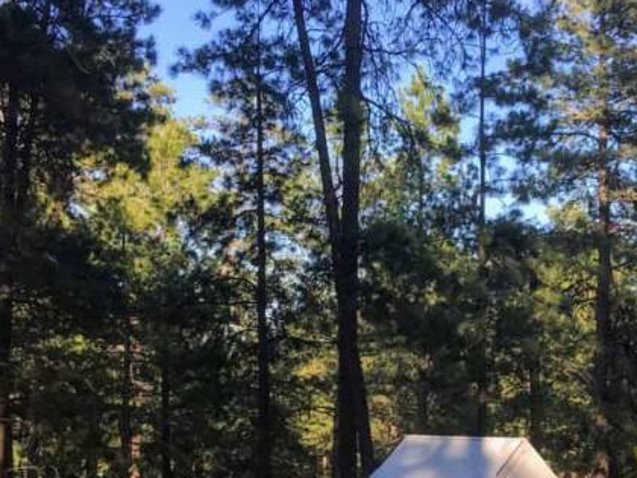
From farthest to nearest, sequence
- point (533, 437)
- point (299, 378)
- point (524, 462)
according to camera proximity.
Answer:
point (533, 437) → point (299, 378) → point (524, 462)

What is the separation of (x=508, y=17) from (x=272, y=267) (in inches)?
214

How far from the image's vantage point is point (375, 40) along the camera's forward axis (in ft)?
57.2

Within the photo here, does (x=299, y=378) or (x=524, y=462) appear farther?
(x=299, y=378)

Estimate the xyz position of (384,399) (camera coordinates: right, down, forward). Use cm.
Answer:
(294, 714, 4689)

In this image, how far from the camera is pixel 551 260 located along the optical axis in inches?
967

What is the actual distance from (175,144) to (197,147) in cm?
1119

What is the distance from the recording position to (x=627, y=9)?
19.9 meters

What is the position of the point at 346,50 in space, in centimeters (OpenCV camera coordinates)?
(46, -297, 1717)

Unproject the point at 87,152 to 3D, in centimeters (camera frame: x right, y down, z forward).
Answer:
(-316, -117, 1500)

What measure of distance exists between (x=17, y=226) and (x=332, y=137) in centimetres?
521

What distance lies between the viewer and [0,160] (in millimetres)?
18568

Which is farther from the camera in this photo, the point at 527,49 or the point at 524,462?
the point at 527,49

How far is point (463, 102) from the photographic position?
17312mm

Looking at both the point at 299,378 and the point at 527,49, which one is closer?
the point at 527,49

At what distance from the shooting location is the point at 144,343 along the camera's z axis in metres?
25.3

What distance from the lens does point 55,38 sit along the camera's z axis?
12013mm

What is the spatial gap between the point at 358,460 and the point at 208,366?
115 inches

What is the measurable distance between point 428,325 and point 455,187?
7652 millimetres

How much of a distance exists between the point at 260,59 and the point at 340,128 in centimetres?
161

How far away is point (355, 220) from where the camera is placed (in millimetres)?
16188

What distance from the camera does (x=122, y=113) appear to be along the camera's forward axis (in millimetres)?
13689

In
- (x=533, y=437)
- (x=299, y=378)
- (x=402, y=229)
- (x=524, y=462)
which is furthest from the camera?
(x=533, y=437)
